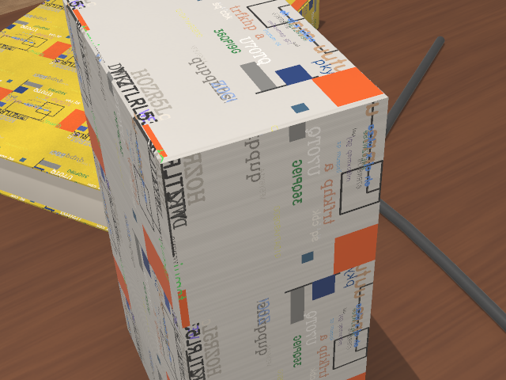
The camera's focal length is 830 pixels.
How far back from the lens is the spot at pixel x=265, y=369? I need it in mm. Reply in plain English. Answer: That's 269 mm.
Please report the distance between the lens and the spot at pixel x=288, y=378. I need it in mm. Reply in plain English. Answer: About 277 mm from the camera.
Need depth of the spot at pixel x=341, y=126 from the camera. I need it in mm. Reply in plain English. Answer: The spot at pixel x=341, y=126 sits about 220 mm away.
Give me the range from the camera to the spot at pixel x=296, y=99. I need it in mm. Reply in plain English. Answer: It's about 220 mm away.
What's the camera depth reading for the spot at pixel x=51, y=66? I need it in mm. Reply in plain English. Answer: The spot at pixel x=51, y=66 sits about 502 mm away.
